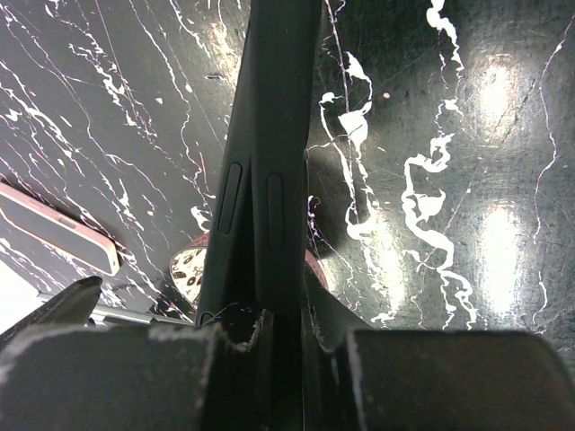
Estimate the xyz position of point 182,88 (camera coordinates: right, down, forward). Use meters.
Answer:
(-0.063, -0.076, 0.203)

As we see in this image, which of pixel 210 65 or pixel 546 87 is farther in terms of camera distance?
pixel 210 65

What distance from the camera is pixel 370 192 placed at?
0.205 meters

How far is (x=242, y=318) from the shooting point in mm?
84

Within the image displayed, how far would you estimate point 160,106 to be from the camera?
0.717 feet

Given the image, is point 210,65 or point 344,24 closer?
point 344,24

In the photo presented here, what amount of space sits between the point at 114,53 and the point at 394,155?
17.1 cm

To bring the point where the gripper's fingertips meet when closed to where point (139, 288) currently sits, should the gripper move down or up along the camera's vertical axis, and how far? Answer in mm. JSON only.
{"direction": "down", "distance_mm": 70}

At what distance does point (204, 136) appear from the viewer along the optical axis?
223 mm

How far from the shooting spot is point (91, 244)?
1.245 ft

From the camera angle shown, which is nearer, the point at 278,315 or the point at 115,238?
the point at 278,315

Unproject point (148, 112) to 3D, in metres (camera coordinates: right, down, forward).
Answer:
(-0.092, -0.069, 0.226)

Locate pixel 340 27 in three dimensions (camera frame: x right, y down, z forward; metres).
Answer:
(0.021, -0.082, 0.149)

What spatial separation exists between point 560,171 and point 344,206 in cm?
10.9

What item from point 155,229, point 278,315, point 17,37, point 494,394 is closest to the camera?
point 494,394

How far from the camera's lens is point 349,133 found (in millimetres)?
183

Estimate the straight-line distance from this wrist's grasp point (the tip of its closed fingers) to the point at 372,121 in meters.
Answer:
0.083

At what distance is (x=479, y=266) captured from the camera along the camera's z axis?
0.214 meters

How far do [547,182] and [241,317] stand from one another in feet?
0.520

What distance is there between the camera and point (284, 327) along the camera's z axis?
0.301 feet

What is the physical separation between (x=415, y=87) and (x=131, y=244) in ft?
1.062

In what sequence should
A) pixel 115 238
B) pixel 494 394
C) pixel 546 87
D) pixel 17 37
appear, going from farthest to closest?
pixel 115 238
pixel 17 37
pixel 546 87
pixel 494 394

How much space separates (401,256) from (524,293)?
7.7cm

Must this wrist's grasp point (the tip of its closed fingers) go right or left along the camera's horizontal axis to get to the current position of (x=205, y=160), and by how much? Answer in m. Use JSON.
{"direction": "left", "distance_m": 0.056}

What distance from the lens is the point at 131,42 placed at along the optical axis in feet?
0.634

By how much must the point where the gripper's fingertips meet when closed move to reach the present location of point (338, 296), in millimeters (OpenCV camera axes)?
(41, 46, 146)

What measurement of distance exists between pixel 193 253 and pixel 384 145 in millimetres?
133
